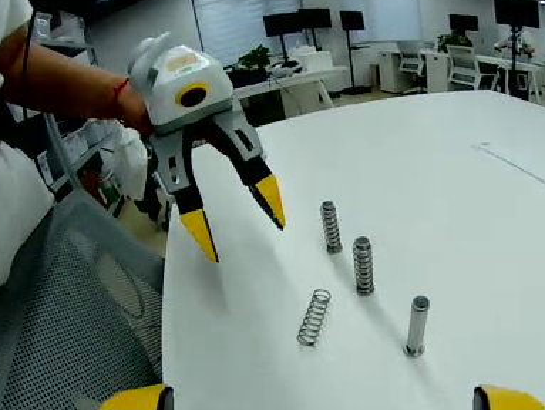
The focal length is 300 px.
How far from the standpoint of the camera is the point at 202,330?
0.879ft

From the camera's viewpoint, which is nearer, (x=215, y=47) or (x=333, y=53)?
(x=215, y=47)

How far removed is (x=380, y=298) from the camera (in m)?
0.247

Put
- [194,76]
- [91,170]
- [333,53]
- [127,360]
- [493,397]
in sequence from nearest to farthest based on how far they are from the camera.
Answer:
[493,397] → [194,76] → [127,360] → [91,170] → [333,53]

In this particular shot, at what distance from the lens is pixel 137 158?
1746 millimetres

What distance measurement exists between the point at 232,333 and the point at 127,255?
0.196m

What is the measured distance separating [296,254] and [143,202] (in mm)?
1823

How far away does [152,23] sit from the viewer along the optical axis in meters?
3.766

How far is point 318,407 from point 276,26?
15.307ft

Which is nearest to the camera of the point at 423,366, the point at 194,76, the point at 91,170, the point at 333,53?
the point at 423,366

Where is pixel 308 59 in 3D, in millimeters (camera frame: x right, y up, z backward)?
(242, 1211, -2258)

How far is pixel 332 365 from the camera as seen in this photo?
7.98 inches

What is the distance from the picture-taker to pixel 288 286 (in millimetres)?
292

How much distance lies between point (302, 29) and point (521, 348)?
4769mm

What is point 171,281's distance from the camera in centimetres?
34.9

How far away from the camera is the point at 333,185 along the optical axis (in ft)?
1.487

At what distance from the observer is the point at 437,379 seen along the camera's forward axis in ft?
0.538

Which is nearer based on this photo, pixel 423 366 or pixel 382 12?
pixel 423 366

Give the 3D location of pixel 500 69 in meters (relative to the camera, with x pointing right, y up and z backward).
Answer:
(2.619, 1.828, -2.613)

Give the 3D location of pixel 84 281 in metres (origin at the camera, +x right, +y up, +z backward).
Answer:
(-0.221, -0.076, -0.290)

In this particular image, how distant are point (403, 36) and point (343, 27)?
3.884 feet

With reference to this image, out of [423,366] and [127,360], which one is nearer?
[423,366]

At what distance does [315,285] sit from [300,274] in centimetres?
2.4
